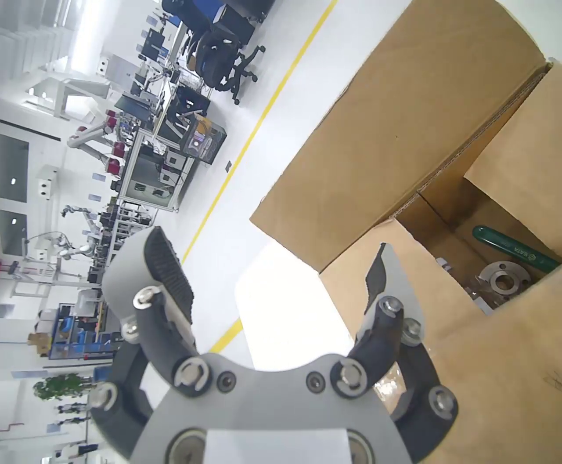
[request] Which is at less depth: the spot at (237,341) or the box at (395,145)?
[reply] box at (395,145)
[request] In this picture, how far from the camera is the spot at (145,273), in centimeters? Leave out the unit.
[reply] 8.6
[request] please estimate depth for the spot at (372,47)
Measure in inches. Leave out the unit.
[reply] 48.6
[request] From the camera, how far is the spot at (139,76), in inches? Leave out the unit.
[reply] 204.0
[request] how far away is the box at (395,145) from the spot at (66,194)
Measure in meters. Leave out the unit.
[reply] 7.241
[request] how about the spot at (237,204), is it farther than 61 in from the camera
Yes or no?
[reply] Yes.
